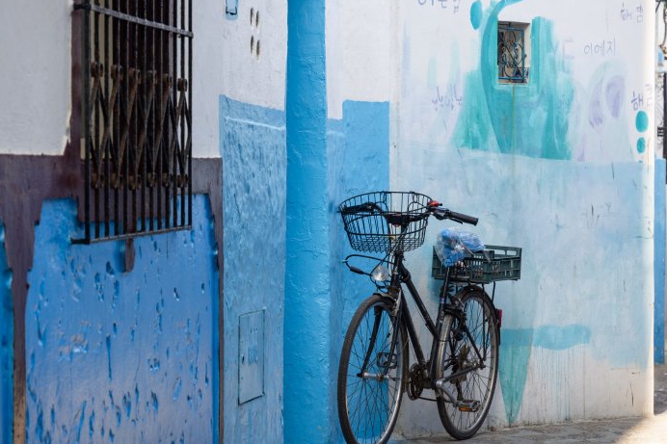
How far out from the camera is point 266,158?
641 cm

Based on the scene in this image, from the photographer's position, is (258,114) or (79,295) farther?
(258,114)

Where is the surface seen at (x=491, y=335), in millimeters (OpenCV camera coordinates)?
(1078, 778, 8833)

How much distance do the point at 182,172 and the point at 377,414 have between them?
11.8ft

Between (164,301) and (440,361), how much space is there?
356 centimetres

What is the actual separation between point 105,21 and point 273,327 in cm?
268

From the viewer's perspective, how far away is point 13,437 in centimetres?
358

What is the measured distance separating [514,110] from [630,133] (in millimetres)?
1162

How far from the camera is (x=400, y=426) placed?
856 centimetres

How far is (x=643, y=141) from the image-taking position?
389 inches

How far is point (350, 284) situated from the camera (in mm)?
8069

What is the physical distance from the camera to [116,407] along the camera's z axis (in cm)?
439

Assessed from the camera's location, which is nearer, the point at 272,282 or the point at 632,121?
the point at 272,282

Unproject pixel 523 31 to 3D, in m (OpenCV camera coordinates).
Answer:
(1.39, -1.39, 9.37)

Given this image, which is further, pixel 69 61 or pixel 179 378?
pixel 179 378

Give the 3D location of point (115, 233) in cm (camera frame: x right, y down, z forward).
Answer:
(-72, 4, 426)

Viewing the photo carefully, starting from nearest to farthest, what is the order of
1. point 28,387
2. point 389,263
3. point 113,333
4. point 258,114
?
point 28,387
point 113,333
point 258,114
point 389,263

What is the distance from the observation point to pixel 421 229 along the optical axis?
763 cm

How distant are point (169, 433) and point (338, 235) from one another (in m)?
3.03

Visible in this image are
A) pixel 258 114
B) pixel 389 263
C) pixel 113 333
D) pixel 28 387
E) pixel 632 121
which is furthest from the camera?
pixel 632 121

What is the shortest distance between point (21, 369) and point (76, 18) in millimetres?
1131

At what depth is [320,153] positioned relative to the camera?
295 inches

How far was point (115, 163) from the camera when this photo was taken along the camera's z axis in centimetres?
428
